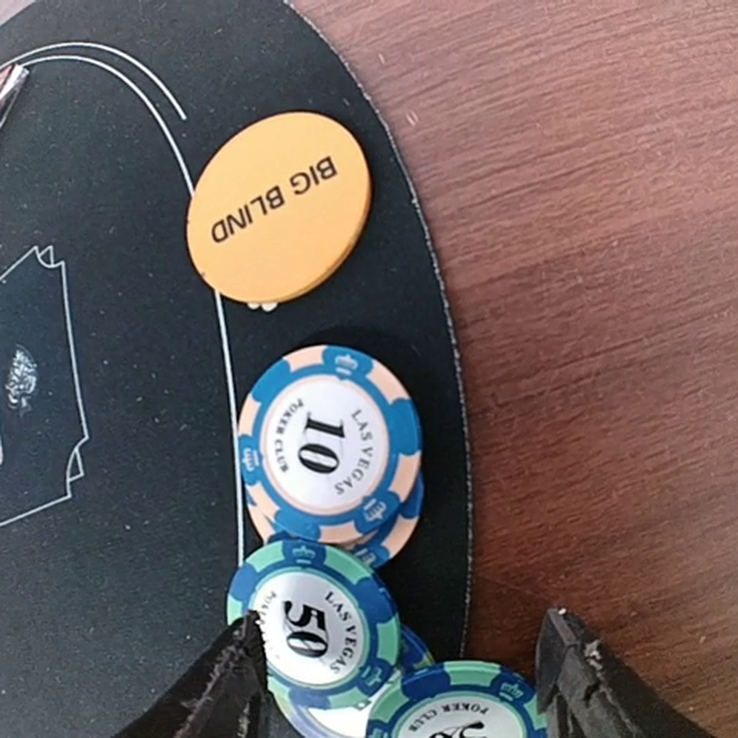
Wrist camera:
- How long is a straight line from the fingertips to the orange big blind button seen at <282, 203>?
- Something like 99mm.
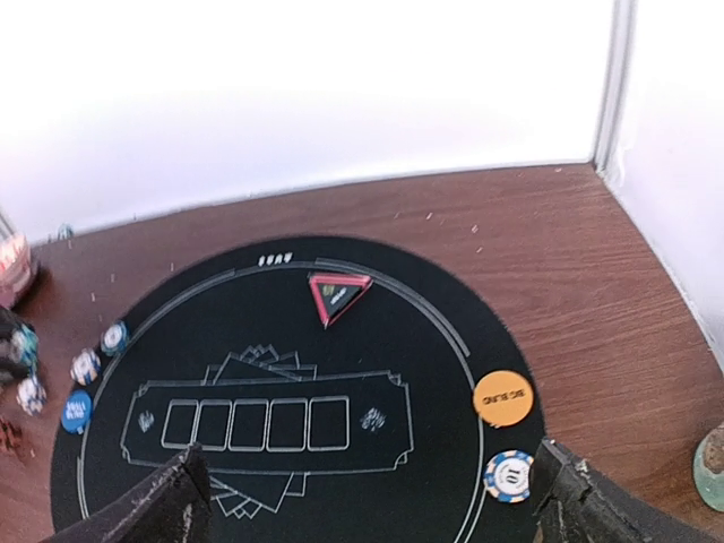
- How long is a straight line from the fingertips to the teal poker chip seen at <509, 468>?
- Something like 201mm.
